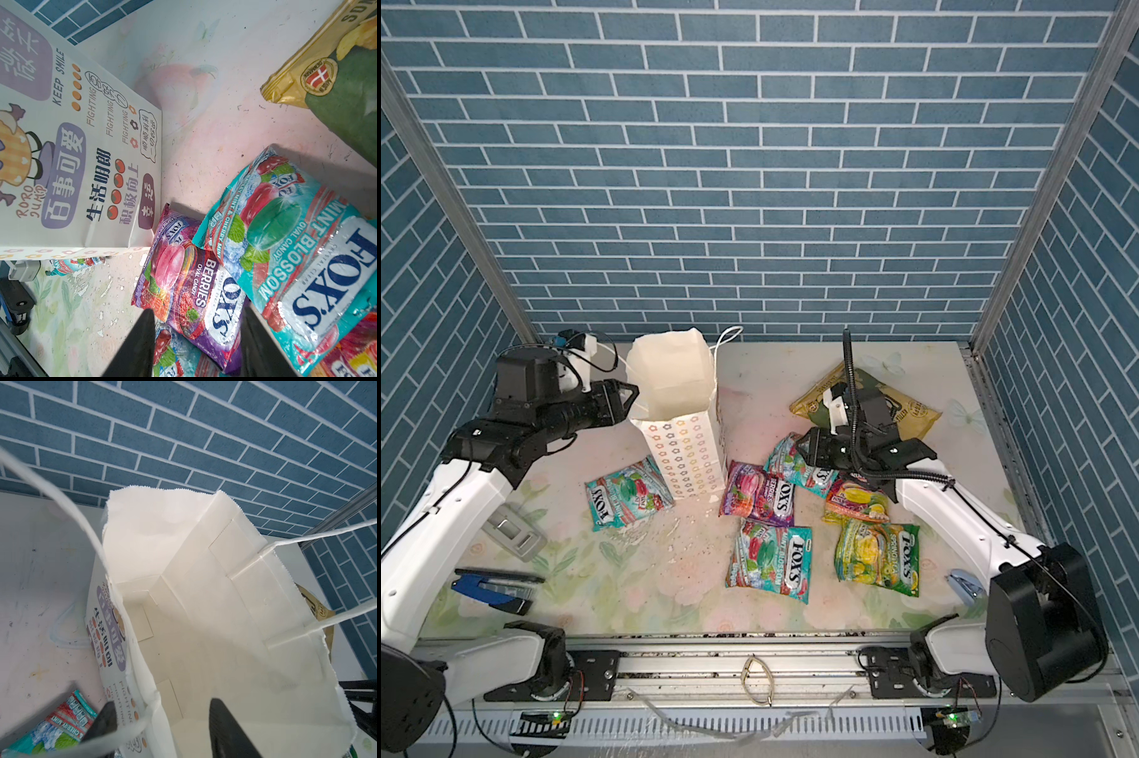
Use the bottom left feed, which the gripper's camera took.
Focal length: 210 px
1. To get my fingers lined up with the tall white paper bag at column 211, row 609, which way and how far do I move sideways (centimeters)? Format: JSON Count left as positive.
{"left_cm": -6.3}
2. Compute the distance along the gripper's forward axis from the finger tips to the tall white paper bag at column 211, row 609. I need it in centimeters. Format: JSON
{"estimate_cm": 15.9}
